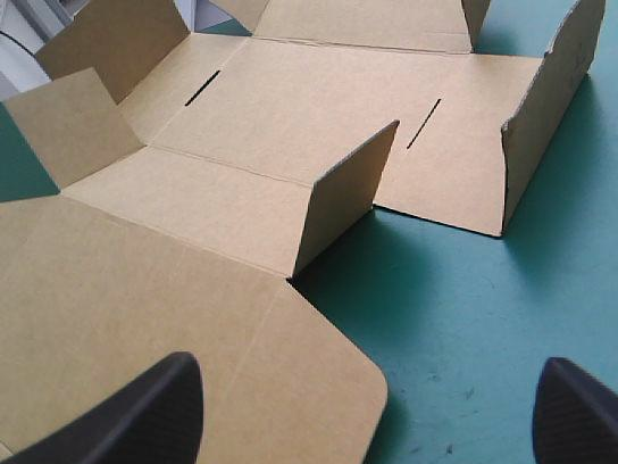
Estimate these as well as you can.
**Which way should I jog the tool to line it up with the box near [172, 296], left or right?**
Left

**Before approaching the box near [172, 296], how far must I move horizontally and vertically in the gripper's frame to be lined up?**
Left 139 millimeters, down 104 millimeters

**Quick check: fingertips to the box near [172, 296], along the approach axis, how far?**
265 millimeters

